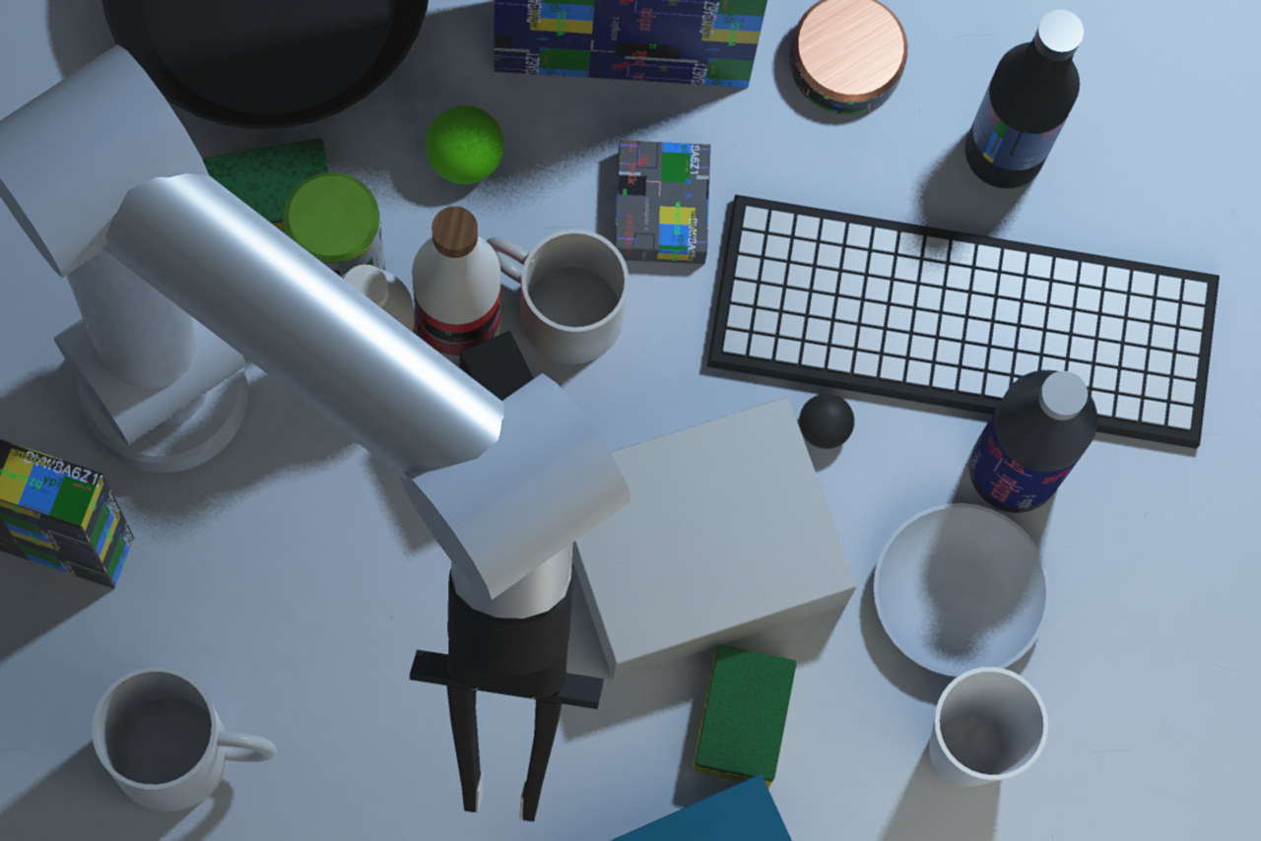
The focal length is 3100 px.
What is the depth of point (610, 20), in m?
2.180
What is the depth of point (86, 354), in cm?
205.9
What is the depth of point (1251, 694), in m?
2.188
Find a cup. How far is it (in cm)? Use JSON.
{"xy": [987, 727], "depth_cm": 217.0}
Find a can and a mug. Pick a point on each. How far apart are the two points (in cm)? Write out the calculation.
Can: at (848, 54), depth ≈ 226.4 cm
Mug: at (167, 740), depth ≈ 214.2 cm
Gap in the image plane ≈ 68.4 cm
Depth gap = 226.4 − 214.2 = 12.2 cm
Straight-line distance = √(gap in the image plane² + depth gap²) = √(68.4² + 12.2²) = 69.5 cm
